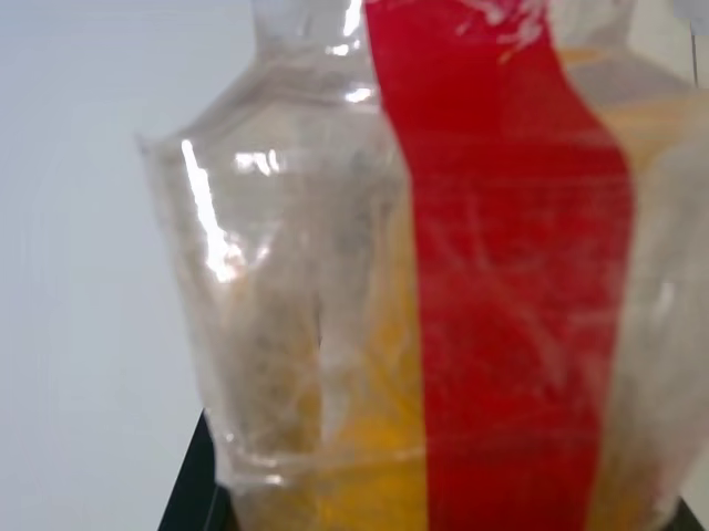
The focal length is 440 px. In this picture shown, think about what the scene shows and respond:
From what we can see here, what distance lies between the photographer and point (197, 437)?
6.9 cm

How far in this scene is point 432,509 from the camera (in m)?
0.06

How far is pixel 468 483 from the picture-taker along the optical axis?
0.06 meters

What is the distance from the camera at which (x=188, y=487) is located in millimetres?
65
